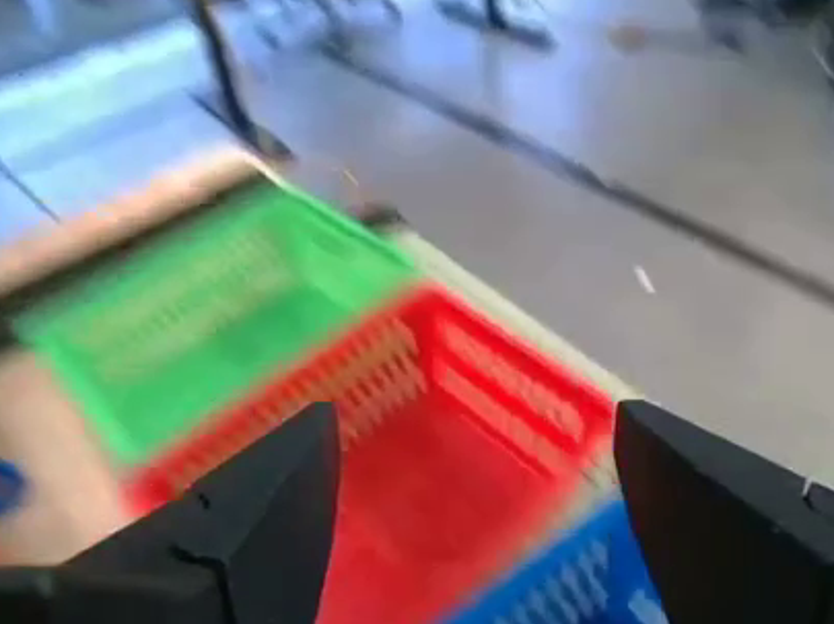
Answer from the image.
Operator: Would the left arm have the shorter reach to the blue basket at x=571, y=622, if arms stood at the photo's left and right edges?
Robot: no
Operator: Compared with the right side of the image, does the left side show less or more of the blue basket at x=571, y=622?
Robot: less
